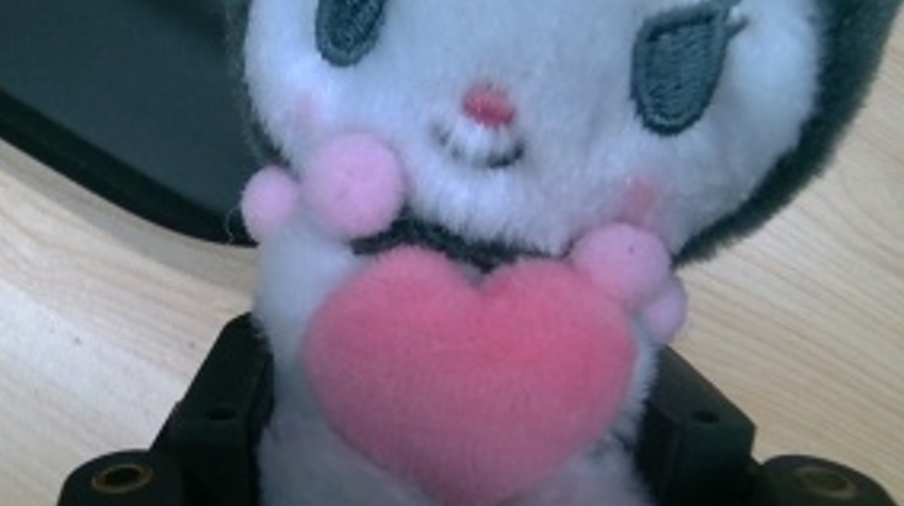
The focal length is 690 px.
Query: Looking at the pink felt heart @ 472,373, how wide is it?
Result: 30mm
